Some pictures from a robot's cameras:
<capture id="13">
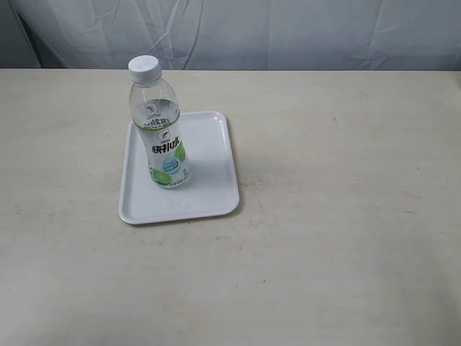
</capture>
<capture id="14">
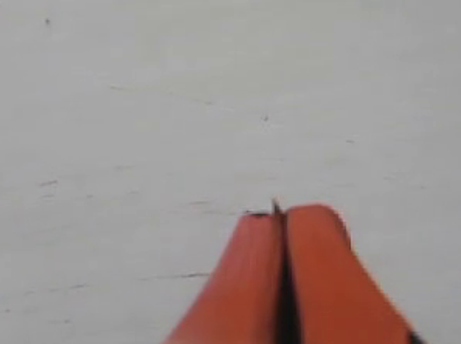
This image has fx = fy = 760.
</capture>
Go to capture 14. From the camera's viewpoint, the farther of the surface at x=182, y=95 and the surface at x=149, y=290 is the surface at x=182, y=95.
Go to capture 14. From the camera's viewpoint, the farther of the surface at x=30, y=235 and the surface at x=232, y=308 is the surface at x=30, y=235.
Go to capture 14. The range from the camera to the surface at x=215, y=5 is 0.500 m.
